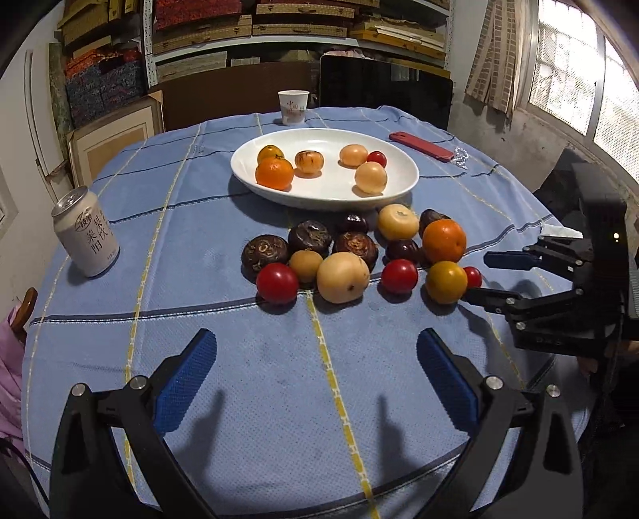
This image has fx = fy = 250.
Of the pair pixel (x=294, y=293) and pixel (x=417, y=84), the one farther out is pixel (x=417, y=84).
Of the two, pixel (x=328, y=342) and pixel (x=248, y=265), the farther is pixel (x=248, y=265).
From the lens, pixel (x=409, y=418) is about 13.1 cm away.
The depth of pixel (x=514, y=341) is 12.3 cm.
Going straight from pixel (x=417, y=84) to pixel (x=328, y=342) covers 169.4 cm.
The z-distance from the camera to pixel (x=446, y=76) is 117.0 cm.
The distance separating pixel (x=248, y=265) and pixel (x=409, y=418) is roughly 17.2 cm.
